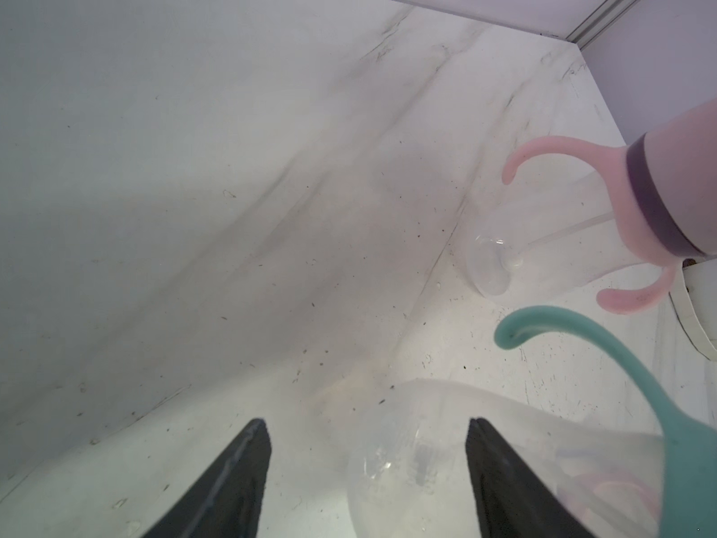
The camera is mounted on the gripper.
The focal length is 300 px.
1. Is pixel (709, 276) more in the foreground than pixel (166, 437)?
No
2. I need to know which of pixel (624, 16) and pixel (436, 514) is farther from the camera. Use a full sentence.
Of the pair pixel (624, 16) and pixel (436, 514), the one farther out is pixel (624, 16).
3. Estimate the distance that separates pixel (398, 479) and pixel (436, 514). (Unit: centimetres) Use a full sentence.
The straight-line distance between pixel (398, 479) and pixel (436, 514) is 3.4 cm.
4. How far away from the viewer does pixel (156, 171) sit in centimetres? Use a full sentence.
Looking through the camera, pixel (156, 171) is about 17.4 cm away.
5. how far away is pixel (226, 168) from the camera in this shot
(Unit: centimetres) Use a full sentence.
Pixel (226, 168) sits 19.1 cm from the camera.
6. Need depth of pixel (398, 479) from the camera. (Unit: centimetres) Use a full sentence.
Relative to the camera, pixel (398, 479) sits at a depth of 18.2 cm.
